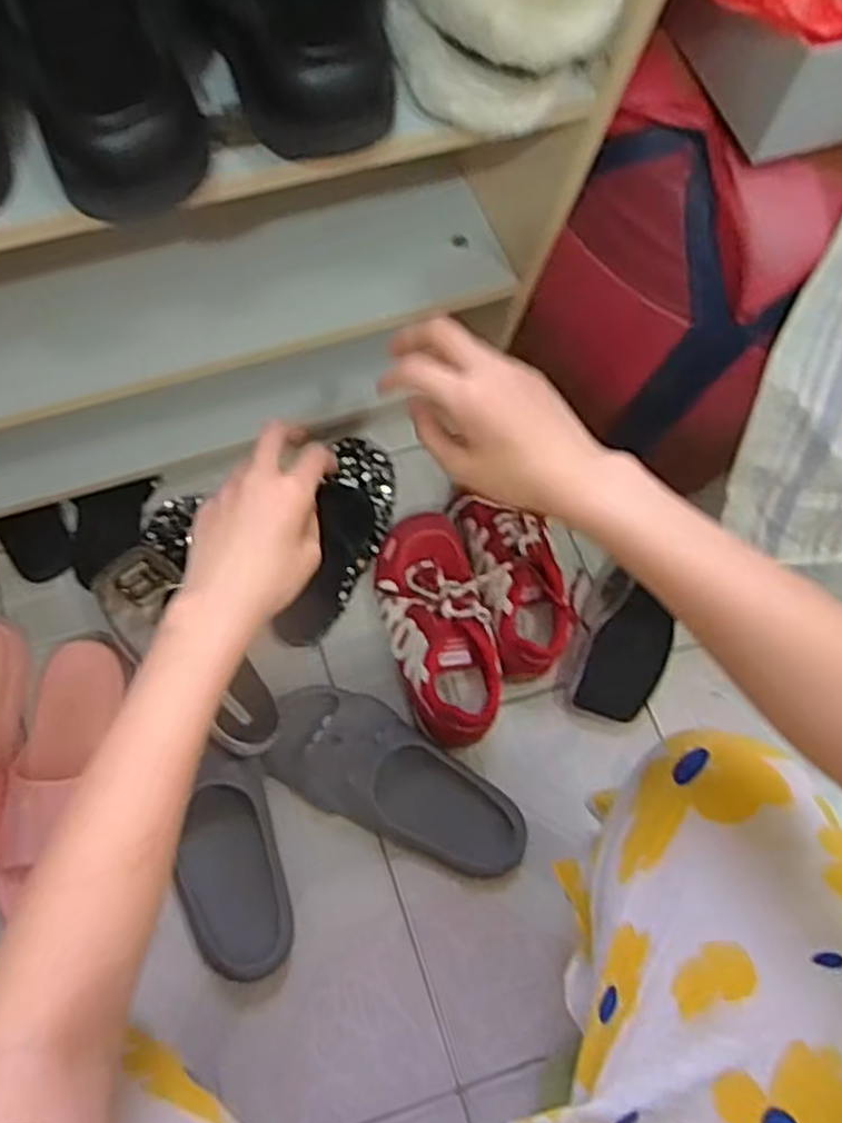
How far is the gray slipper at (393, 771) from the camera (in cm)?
75.4
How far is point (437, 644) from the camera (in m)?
0.75
